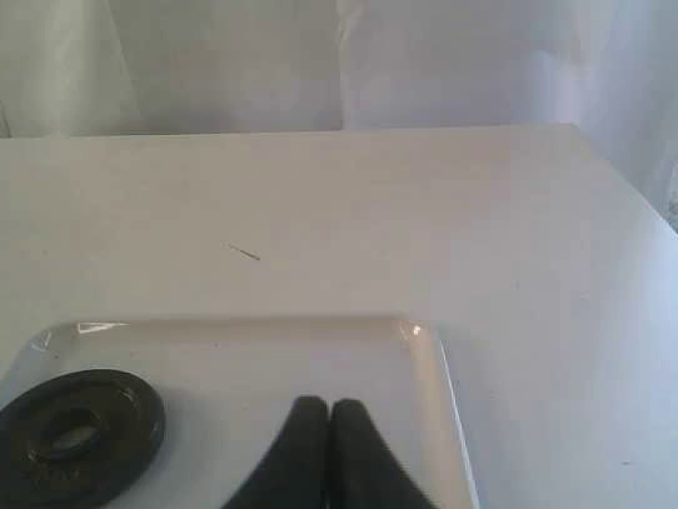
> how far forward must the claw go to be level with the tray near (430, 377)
Approximately 0.208 metres
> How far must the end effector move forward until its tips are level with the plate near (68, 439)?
Approximately 0.174 metres
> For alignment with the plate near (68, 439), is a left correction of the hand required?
Yep
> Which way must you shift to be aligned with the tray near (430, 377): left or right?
Right
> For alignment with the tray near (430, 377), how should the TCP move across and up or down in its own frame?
Right 0.061 metres / down 0.108 metres
